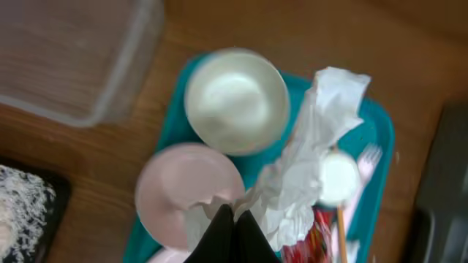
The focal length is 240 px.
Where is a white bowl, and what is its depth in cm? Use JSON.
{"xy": [236, 92], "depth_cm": 31.2}
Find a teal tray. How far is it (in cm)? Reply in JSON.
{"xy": [374, 131], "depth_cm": 33.6}
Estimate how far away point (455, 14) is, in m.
0.365
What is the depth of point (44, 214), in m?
0.289
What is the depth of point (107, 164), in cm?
30.4
